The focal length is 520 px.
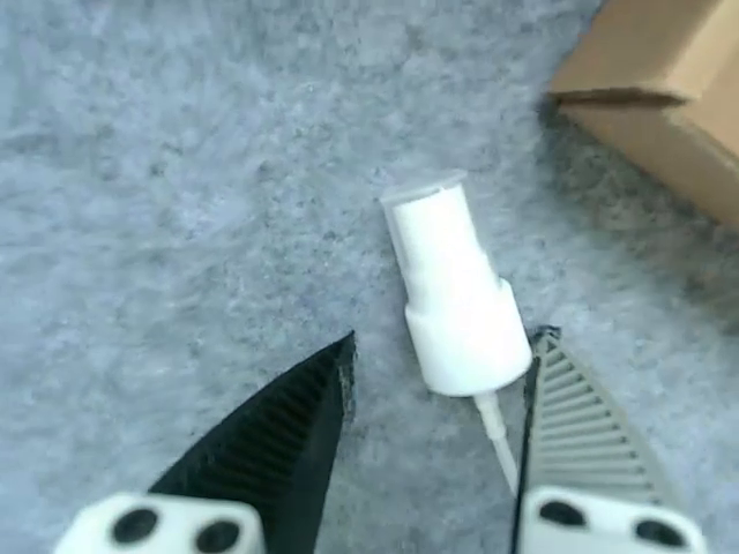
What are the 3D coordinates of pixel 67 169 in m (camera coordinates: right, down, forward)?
(-0.062, -0.022, 0.108)

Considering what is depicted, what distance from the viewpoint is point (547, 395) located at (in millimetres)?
101

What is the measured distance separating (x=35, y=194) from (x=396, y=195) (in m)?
0.08

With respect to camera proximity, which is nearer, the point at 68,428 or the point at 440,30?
the point at 440,30

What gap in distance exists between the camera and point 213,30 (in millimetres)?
102

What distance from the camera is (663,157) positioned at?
0.299 feet

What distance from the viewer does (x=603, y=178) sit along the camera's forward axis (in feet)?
0.37

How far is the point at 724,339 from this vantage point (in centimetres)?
12.6

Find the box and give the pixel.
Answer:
(658,92)

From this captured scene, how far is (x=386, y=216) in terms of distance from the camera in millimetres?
114

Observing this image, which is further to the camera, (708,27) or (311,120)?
(311,120)

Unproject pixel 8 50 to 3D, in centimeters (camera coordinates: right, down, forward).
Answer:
(-7.0, -4.4, 10.1)

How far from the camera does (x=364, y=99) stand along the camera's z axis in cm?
10.7

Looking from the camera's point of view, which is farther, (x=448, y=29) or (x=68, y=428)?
(x=68, y=428)

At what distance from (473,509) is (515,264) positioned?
68 mm

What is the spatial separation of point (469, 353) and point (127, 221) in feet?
0.26

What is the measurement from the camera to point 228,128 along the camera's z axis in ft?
0.35

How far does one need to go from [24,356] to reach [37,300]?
1.5 cm
